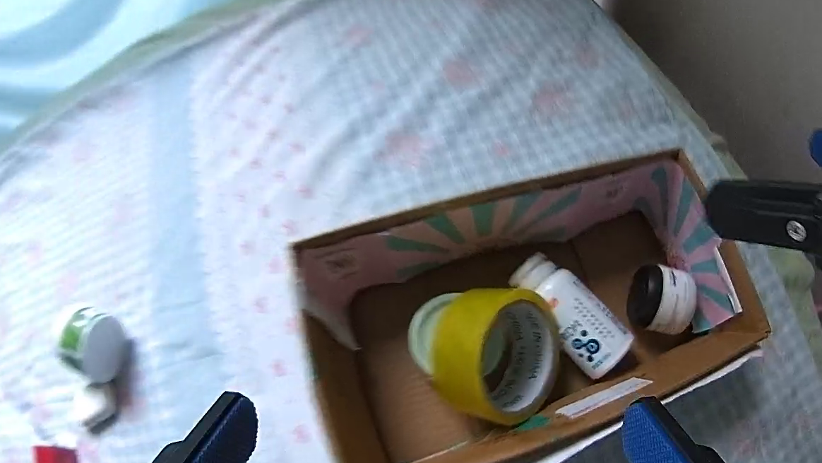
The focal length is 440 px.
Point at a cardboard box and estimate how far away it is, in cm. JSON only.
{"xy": [396, 436], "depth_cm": 32.7}
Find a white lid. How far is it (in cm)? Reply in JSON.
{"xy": [537, 267], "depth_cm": 33.8}
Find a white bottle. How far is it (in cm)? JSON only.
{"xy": [596, 341], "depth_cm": 30.9}
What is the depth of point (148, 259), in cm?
39.0
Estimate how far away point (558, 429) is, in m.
0.248
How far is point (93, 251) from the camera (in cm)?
39.3
